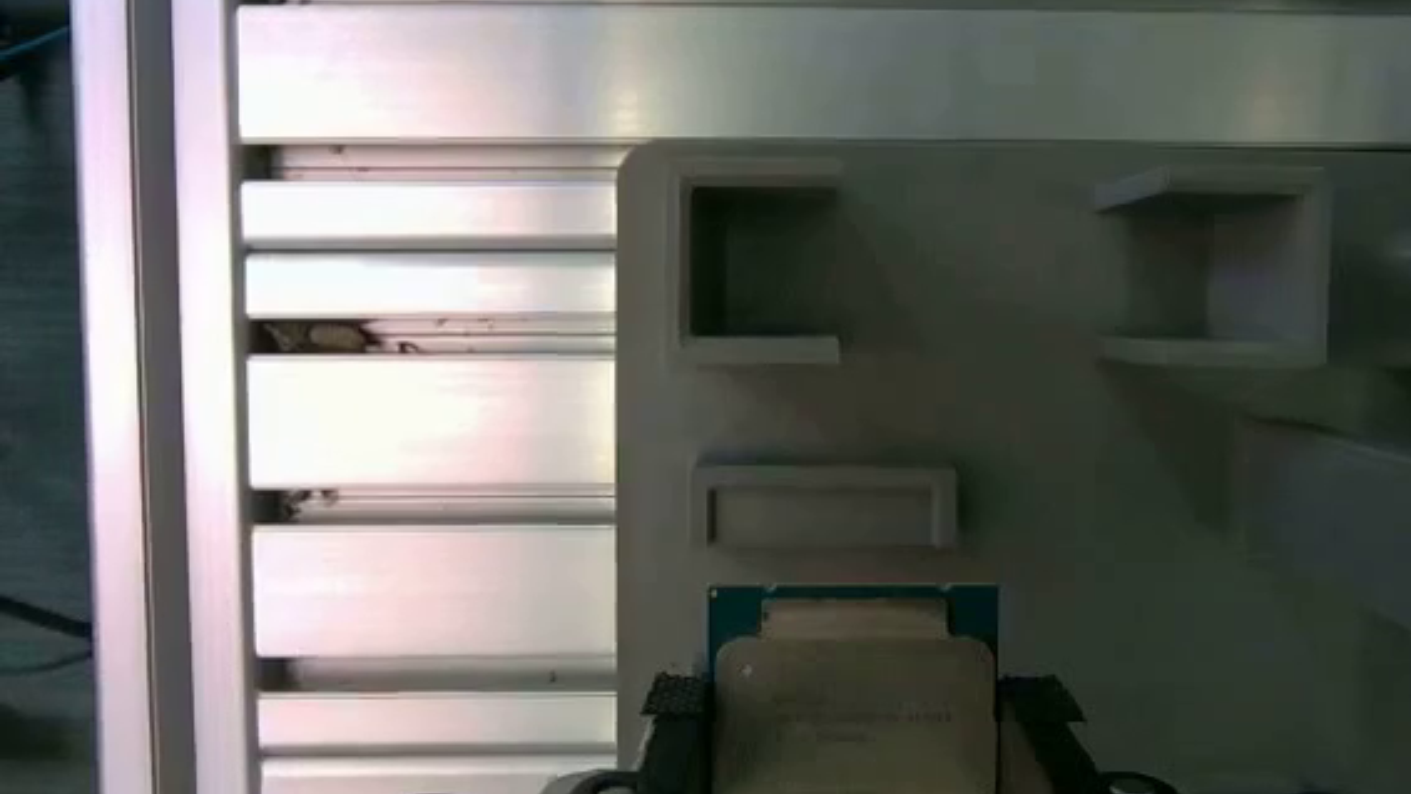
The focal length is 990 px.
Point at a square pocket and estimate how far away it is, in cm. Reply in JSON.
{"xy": [760, 272], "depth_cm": 22.1}
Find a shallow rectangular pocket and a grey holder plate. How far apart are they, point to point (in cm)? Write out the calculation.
Shallow rectangular pocket: at (822, 506), depth ≈ 21.1 cm
Grey holder plate: at (1071, 501), depth ≈ 22.5 cm
Difference across the image ≈ 5.7 cm
Depth difference = 22.5 - 21.1 = 1.4 cm
Total distance = sqrt(difference across the image^2 + depth difference^2) = sqrt(5.7^2 + 1.4^2) = 5.9 cm
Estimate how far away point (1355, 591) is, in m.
0.183
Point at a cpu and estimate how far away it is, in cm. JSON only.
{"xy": [852, 752], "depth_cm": 14.2}
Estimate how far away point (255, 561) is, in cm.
22.6
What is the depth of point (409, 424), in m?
0.227
